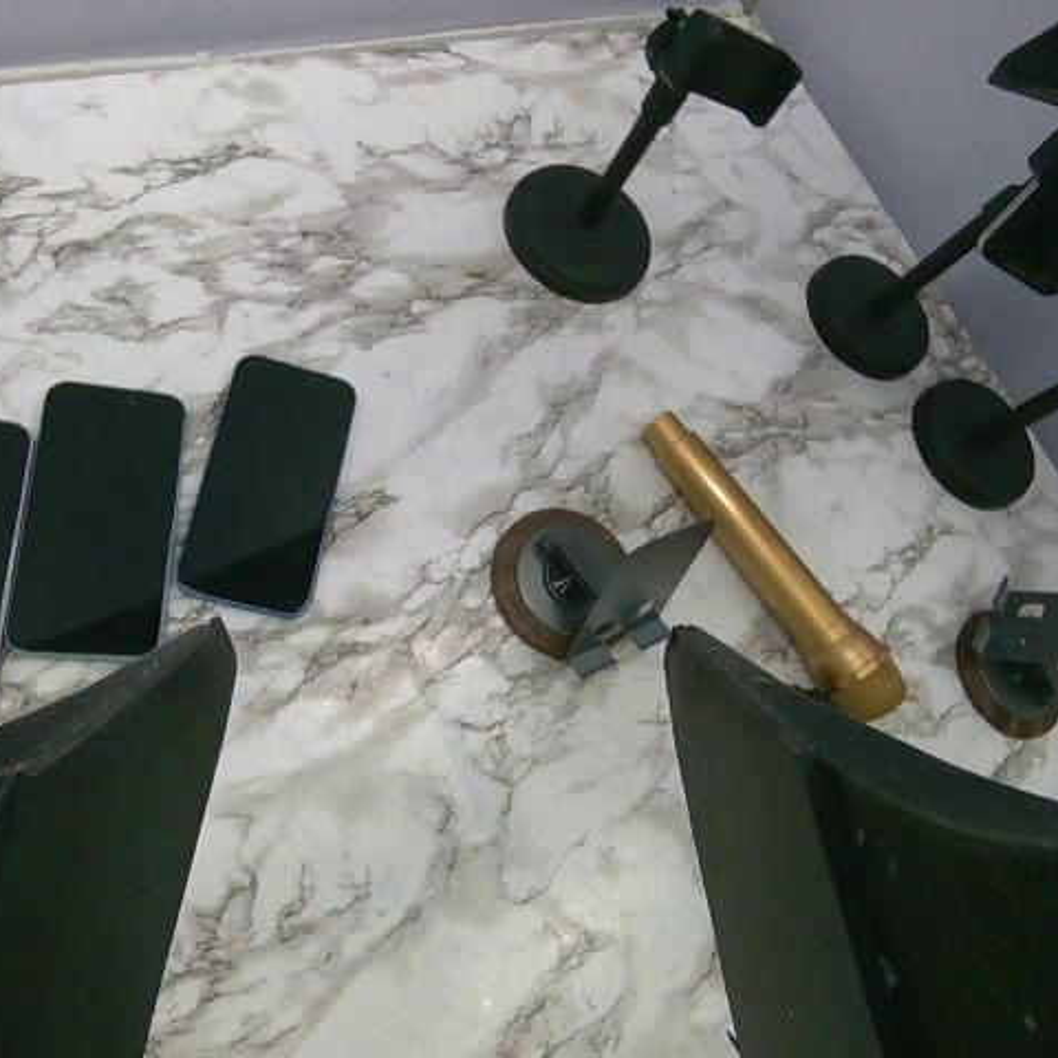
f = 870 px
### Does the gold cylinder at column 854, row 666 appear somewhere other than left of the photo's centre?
yes

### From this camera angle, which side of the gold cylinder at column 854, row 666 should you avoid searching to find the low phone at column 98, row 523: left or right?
right

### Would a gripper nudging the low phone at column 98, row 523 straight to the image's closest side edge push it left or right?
left

